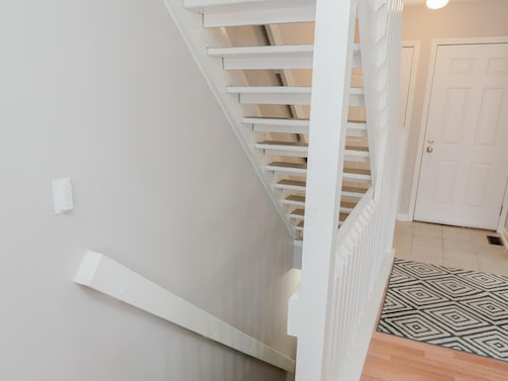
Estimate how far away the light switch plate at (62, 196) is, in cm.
128.1
